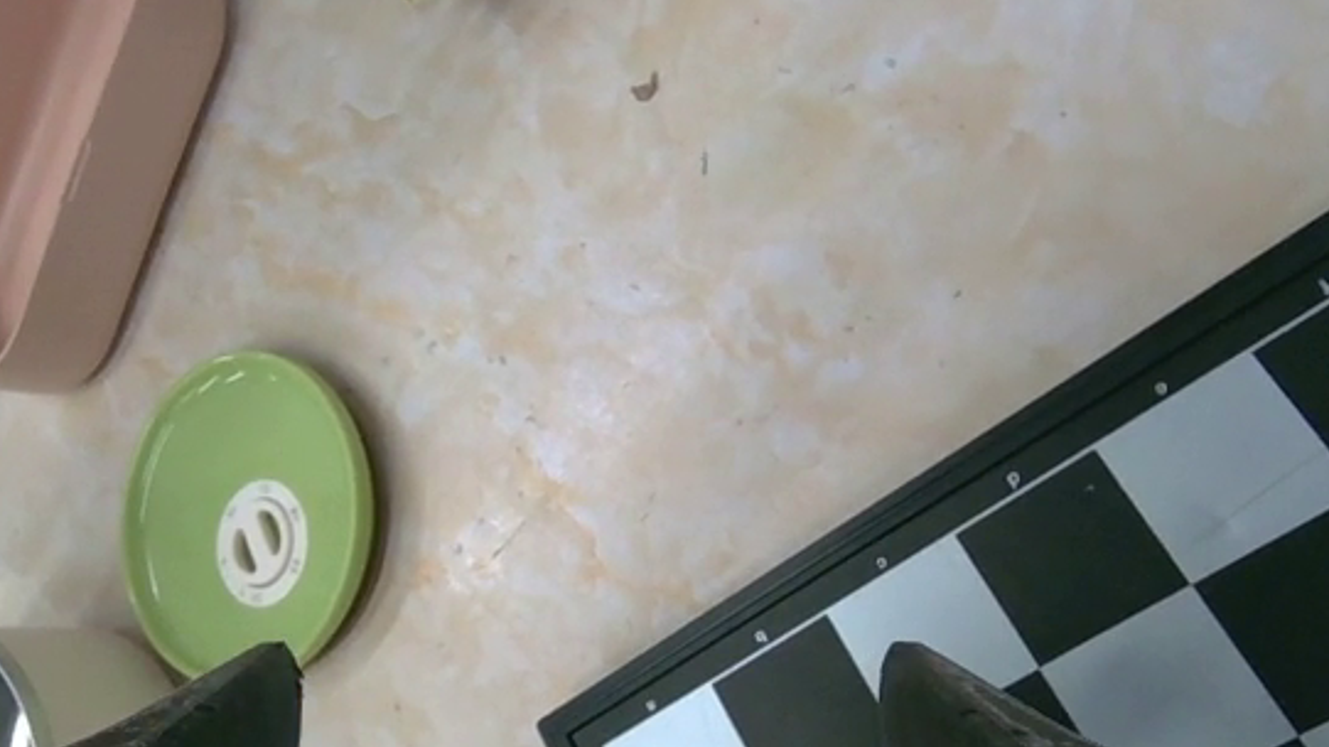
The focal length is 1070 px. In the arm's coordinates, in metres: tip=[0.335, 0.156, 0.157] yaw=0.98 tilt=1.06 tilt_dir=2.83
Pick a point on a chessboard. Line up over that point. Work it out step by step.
Chessboard: pixel (1286, 554)
Spot straight below the gripper: (822, 663)
Error right in the picture: about 0.099 m
Error up in the picture: about 0.022 m
Picture right, in the arm's axes = (cos(yaw), sin(yaw)) = (cos(0.98), sin(0.98)) = (0.557, 0.830)
Picture up, in the arm's axes = (-sin(yaw), cos(yaw)) = (-0.830, 0.557)
Move = error right * picture right + error up * picture up = 0.099 * (0.557, 0.830) + 0.022 * (-0.830, 0.557) = (0.037, 0.094) m
New position = tip + move = (0.335, 0.156) + (0.037, 0.094) = (0.372, 0.250) m
Distance to move = sqrt(0.037^2 + 0.094^2) = 0.101 m
Lined up before the move (within 0.02 m)? 0.101 >= 0.02, so no
